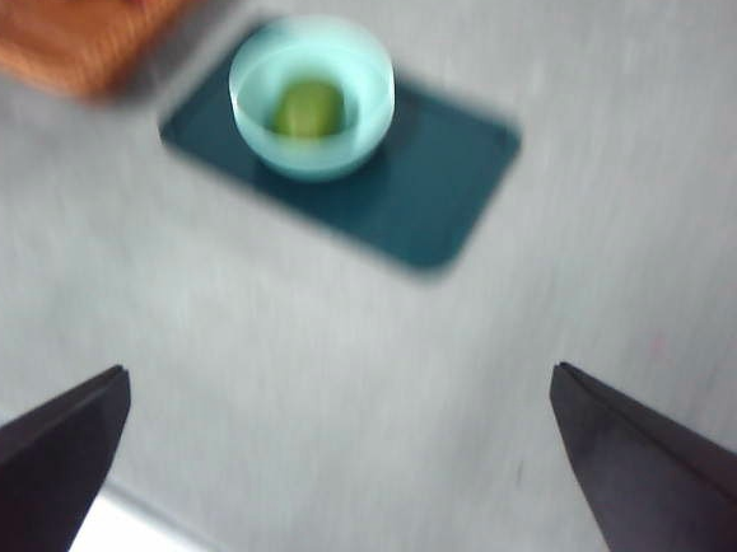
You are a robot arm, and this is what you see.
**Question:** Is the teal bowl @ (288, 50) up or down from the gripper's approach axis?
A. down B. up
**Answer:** B

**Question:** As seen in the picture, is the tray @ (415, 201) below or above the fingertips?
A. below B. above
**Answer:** B

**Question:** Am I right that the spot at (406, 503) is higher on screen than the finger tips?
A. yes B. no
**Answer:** B

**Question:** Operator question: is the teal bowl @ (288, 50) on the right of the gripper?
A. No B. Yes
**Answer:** A

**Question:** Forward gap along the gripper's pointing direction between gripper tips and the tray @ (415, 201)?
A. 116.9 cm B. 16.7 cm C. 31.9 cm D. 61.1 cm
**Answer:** C

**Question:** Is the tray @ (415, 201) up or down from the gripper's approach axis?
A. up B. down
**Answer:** B

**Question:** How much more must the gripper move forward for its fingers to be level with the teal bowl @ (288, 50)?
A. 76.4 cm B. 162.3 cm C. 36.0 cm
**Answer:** C

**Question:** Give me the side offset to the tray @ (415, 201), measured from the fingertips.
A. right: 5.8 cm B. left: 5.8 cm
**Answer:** A

